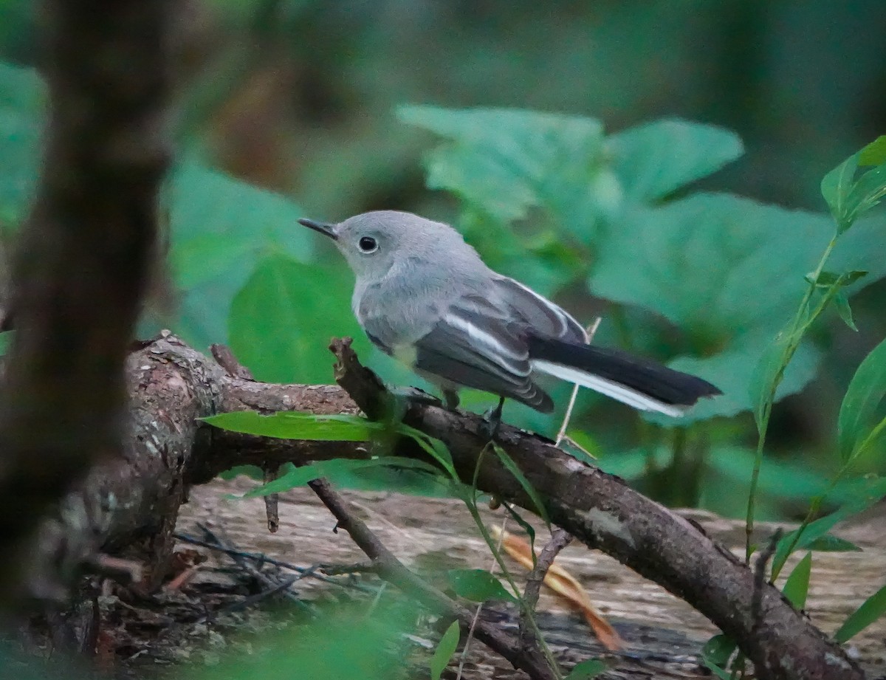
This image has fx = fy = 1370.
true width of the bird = 0.032 m
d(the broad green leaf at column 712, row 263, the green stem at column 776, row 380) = 0.147 m
